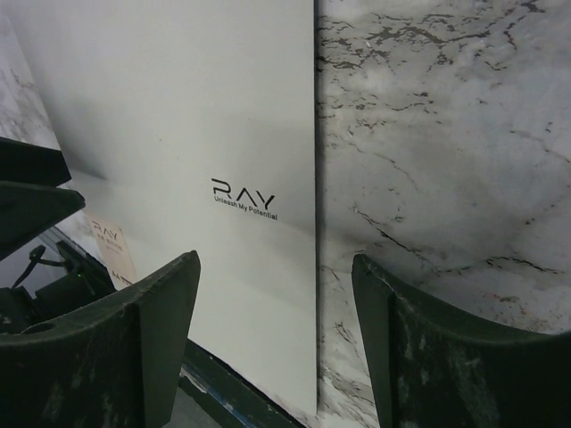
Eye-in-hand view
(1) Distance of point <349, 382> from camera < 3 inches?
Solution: no
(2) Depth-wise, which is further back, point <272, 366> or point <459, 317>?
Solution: point <272, 366>
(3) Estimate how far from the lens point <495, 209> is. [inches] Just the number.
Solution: 4.1
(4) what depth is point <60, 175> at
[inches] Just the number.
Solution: 11.7
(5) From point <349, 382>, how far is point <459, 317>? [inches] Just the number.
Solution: 5.4
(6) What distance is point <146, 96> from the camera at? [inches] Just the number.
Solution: 7.3
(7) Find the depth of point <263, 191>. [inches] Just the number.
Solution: 6.4
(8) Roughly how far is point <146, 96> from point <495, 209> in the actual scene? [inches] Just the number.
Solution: 6.8
